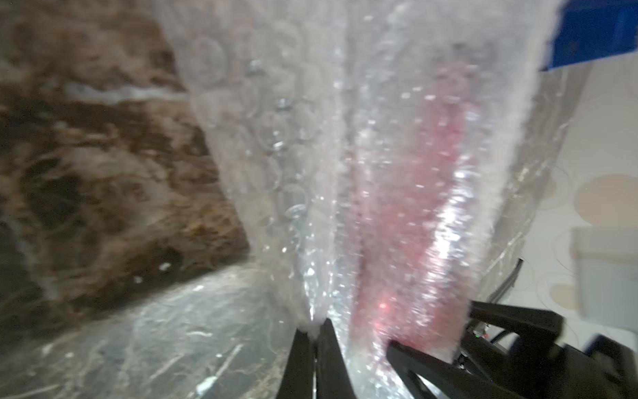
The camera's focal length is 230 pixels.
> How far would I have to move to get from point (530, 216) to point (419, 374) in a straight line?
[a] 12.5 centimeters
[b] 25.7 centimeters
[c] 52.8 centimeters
c
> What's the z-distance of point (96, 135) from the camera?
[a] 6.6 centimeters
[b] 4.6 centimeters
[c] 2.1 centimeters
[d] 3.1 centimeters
a
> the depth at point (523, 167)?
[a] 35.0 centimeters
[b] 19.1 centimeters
a
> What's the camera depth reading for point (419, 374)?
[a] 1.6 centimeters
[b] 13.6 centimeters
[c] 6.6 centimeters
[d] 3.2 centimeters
b
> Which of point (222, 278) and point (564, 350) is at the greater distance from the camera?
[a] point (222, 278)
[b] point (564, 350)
b
